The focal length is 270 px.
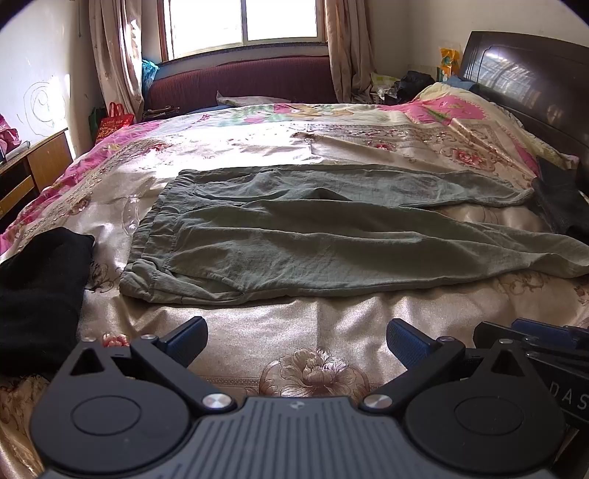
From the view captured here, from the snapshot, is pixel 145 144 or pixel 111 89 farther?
pixel 111 89

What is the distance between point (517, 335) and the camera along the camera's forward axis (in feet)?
0.367

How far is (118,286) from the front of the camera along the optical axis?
0.982ft

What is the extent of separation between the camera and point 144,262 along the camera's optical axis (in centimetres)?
30.7

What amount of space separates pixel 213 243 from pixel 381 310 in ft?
0.692

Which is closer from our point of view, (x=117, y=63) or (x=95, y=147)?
(x=95, y=147)

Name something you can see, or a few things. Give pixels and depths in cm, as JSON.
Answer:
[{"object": "olive-green pants", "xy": [313, 240], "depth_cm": 33.8}, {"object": "floral bedspread", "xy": [295, 324], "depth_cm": 24.4}]

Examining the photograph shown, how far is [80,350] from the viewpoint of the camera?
0.068m

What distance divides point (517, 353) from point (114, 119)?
268.2cm

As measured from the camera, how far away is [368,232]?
0.358 metres

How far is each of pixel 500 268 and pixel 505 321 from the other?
87 millimetres

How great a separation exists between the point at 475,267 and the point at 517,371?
280 millimetres

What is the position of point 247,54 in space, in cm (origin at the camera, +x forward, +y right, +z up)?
(189.1, -43.4, 174.4)

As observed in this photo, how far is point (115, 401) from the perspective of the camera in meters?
0.050

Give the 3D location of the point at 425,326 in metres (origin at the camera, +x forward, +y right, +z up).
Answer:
(0.240, 0.124, -0.068)

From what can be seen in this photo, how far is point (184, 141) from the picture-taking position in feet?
2.420

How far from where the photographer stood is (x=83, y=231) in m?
0.394

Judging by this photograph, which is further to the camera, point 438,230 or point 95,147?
point 95,147
